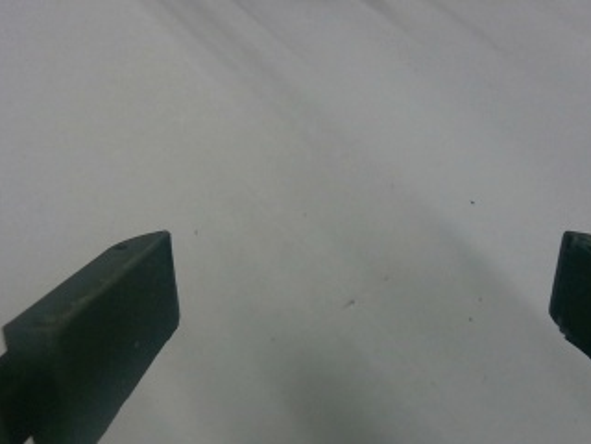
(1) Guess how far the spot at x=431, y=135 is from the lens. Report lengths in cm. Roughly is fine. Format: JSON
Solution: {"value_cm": 19}
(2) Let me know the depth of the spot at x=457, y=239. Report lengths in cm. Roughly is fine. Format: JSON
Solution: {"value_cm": 17}
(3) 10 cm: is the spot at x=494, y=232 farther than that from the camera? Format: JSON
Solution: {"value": true}
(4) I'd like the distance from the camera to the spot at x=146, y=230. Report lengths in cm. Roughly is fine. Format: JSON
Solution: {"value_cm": 17}
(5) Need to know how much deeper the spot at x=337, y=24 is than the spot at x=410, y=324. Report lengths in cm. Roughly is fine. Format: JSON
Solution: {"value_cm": 8}
